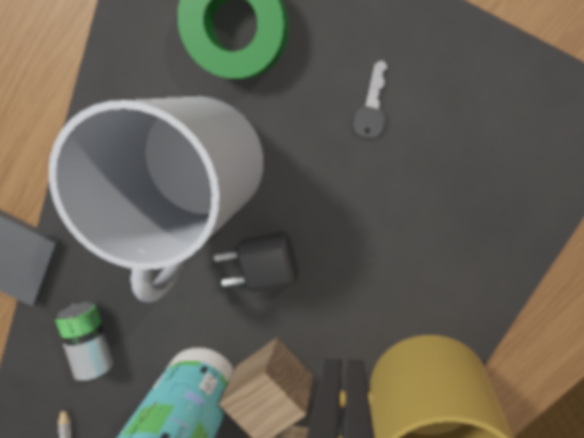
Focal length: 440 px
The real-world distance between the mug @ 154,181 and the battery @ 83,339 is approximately one hundred twenty-six millimetres.
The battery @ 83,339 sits three hundred thirty-three millimetres from the camera.
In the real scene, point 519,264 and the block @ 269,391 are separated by one hundred ninety-two millimetres, point to point.
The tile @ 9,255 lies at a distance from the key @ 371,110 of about two hundred seventy-five millimetres.
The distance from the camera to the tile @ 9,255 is three hundred forty millimetres.
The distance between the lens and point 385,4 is two hundred fifty-six millimetres.
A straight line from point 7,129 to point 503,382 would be three hundred ninety-seven millimetres long.
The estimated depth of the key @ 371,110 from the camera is two hundred seventy-two millimetres.
